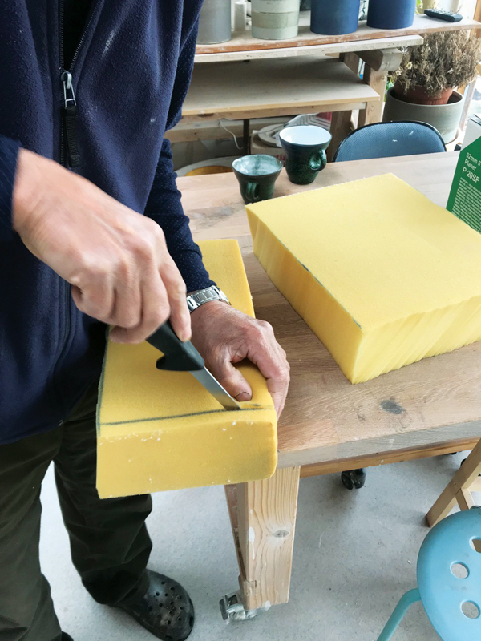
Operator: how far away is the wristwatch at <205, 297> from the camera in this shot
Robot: About 87.2 centimetres from the camera.
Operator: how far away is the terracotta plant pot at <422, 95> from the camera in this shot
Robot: About 219.3 centimetres from the camera.
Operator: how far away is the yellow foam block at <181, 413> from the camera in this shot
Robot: About 77.7 centimetres from the camera.
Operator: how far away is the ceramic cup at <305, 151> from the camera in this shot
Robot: About 122.8 centimetres from the camera.
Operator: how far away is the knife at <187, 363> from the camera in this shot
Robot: About 72.7 centimetres from the camera.
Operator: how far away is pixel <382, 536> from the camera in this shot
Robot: About 137.4 centimetres from the camera.
